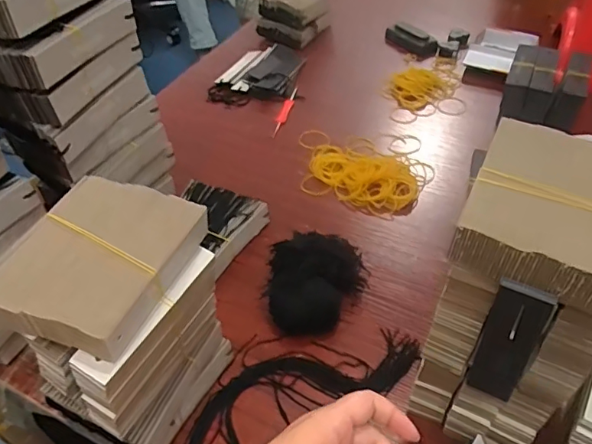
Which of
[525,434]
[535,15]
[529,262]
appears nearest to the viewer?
[529,262]

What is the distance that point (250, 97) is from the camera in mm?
880

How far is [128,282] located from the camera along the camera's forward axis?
340mm

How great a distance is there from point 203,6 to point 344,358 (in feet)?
6.604

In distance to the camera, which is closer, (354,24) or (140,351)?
(140,351)

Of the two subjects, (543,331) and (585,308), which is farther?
(543,331)

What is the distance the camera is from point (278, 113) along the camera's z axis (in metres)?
0.843

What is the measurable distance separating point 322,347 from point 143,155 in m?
0.291

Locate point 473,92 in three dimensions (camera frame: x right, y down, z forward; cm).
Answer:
(30.3, -22.2, 86.6)

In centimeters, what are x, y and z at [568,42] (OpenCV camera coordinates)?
(46.3, -30.4, 85.8)

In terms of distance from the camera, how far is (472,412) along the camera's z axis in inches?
16.83

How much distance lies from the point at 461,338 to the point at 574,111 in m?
0.510

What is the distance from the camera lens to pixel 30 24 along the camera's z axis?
422 mm

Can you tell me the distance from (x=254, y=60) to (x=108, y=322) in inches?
27.89

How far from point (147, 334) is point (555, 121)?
65.1 centimetres

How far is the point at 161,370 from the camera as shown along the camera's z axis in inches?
16.02

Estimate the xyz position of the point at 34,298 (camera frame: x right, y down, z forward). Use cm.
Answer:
(-16.9, 4.9, 32.6)

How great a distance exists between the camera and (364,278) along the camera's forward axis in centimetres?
58.7

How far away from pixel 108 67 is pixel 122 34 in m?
0.037

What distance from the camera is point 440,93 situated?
0.854 meters

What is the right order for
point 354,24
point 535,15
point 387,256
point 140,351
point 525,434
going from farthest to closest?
point 354,24 → point 535,15 → point 387,256 → point 525,434 → point 140,351

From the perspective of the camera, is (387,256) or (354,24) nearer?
(387,256)

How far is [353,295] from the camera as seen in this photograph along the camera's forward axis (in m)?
0.571
